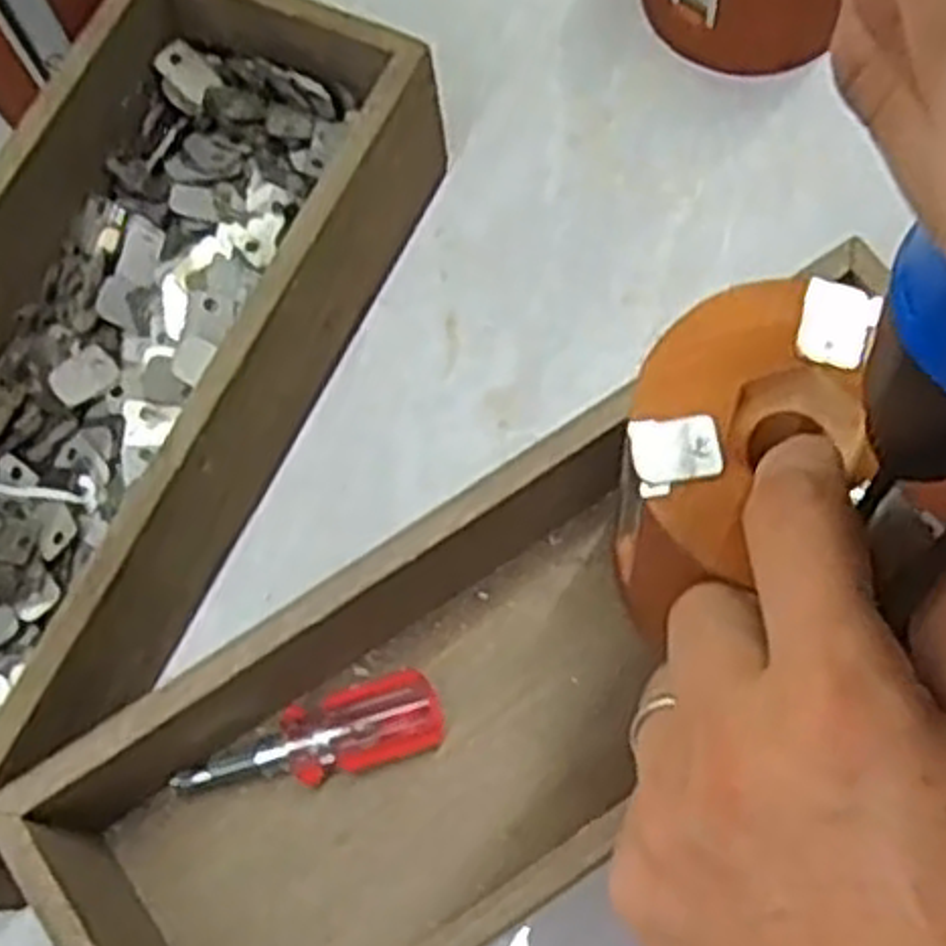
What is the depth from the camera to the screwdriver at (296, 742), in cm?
35.3
